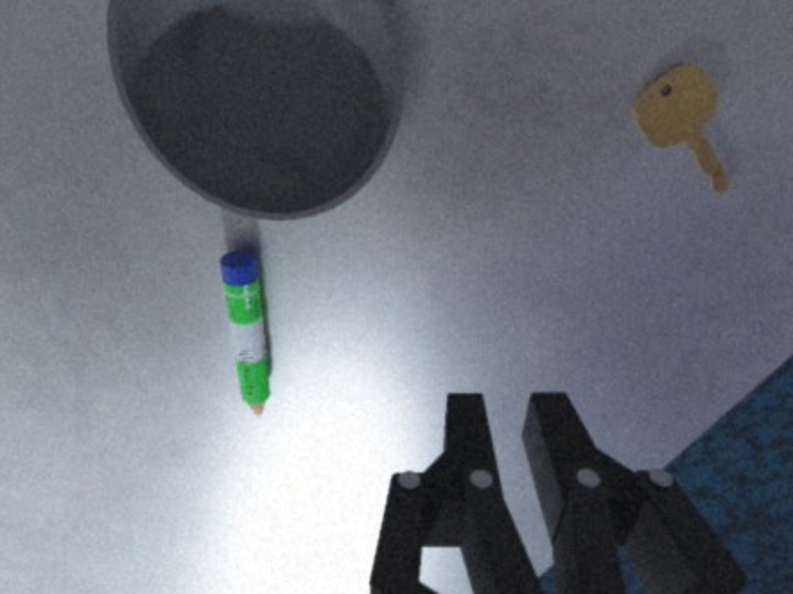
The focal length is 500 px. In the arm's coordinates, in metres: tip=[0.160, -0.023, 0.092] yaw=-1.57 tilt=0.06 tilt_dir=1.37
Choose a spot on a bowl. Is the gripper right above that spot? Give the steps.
Bowl: pixel (255, 56)
Spot straight below the gripper: (471, 231)
Gap right in the picture ≈ -0.084 m
Gap up in the picture ≈ 0.071 m
Picture right, in the arm's axes = (cos(yaw), sin(yaw)) = (cos(-1.57), sin(-1.57)) = (0.001, -1.000)
Picture up, in the arm's axes = (-sin(yaw), cos(yaw)) = (1.000, 0.001)
Move = gap right · picture right + gap up · picture up = -0.084 · (0.001, -1.000) + 0.071 · (1.000, 0.001) = (0.071, 0.084) m
Goal = tip + move = (0.160, -0.023) + (0.071, 0.084) = (0.231, 0.061) m
Distance to move = √(0.071² + 0.084²) = 0.110 m
Lined up (within 0.02 m)? 0.110 ≥ 0.02, so no
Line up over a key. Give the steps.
Key: pixel (682, 115)
Spot straight below the gripper: (471, 231)
Gap right in the picture ≈ 0.075 m
Gap up in the picture ≈ 0.049 m
Picture right, in the arm's axes = (cos(yaw), sin(yaw)) = (cos(-1.57), sin(-1.57)) = (0.001, -1.000)
Picture up, in the arm's axes = (-sin(yaw), cos(yaw)) = (1.000, 0.001)
Move = gap right · picture right + gap up · picture up = 0.075 · (0.001, -1.000) + 0.049 · (1.000, 0.001) = (0.049, -0.075) m
Goal = tip + move = (0.160, -0.023) + (0.049, -0.075) = (0.209, -0.098) m
Distance to move = √(0.049² + (-0.075)²) = 0.090 m
Lined up already (within 0.02 m)? 0.090 ≥ 0.02, so no
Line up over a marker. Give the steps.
Marker: pixel (246, 327)
Spot straight below the gripper: (471, 231)
Gap right in the picture ≈ -0.106 m
Gap up in the picture ≈ -0.044 m
Picture right, in the arm's axes = (cos(yaw), sin(yaw)) = (cos(-1.57), sin(-1.57)) = (0.001, -1.000)
Picture up, in the arm's axes = (-sin(yaw), cos(yaw)) = (1.000, 0.001)
Move = gap right · picture right + gap up · picture up = -0.106 · (0.001, -1.000) + (-0.044) · (1.000, 0.001) = (-0.044, 0.106) m
Goal = tip + move = (0.160, -0.023) + (-0.044, 0.106) = (0.116, 0.083) m
Distance to move = √((-0.044)² + 0.106²) = 0.115 m
Lined up already (within 0.02 m)? 0.115 ≥ 0.02, so no
